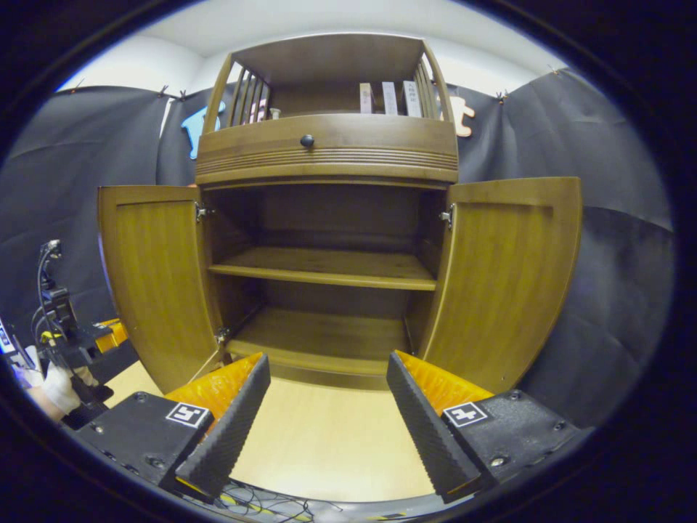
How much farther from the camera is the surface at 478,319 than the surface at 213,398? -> 8.8 inches
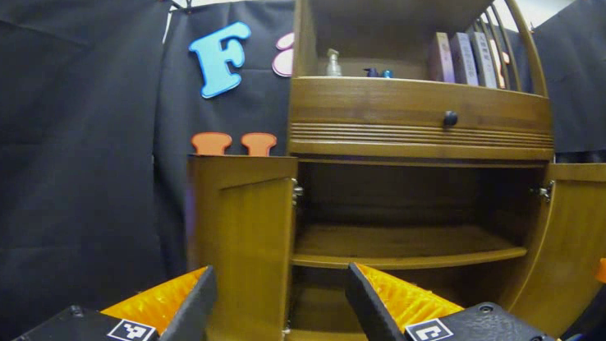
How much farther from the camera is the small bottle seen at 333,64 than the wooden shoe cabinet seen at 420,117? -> 13.4 inches
